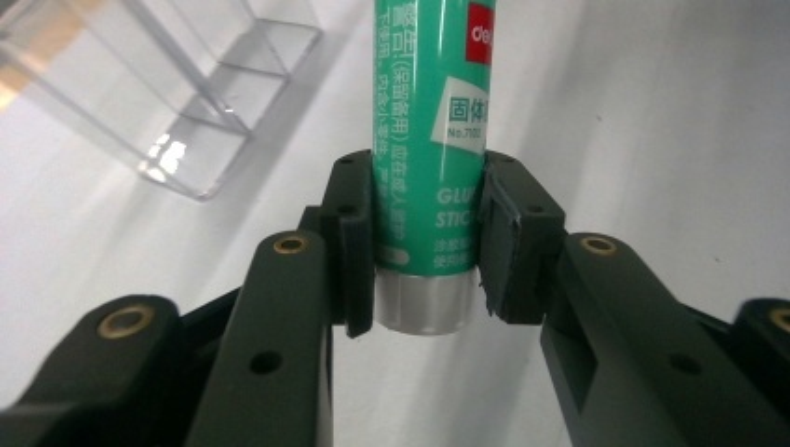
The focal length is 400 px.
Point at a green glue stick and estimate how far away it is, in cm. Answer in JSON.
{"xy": [435, 32], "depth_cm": 8.6}
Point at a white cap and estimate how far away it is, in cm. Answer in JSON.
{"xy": [423, 302], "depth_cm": 10.2}
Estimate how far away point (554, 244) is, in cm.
8.2
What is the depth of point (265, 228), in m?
0.187
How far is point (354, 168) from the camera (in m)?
0.104
